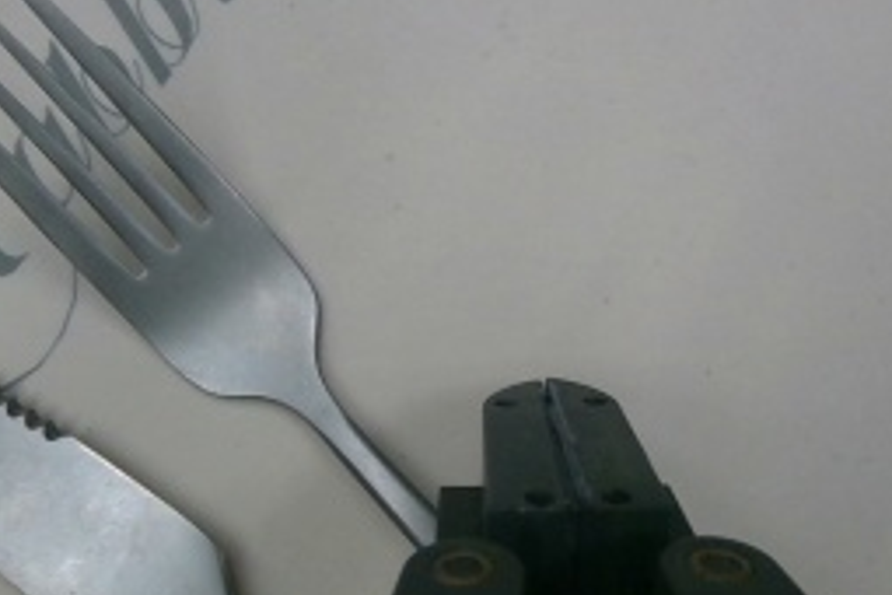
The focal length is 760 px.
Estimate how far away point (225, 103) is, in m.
0.115
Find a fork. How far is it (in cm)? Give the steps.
Location: (218, 299)
Edges: (117, 303), (235, 193)
Apparent size = sqrt((235 - 117)^2 + (303 - 193)^2) = 161 px
Physical size: about 2.4 cm
Distance from the camera = focal length * physical size / apparent size = 760 * 2.4 / 161 = 11.3 cm
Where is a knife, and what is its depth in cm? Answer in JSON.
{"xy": [36, 505], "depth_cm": 10.7}
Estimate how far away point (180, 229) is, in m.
0.113
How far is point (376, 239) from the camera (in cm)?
11.5
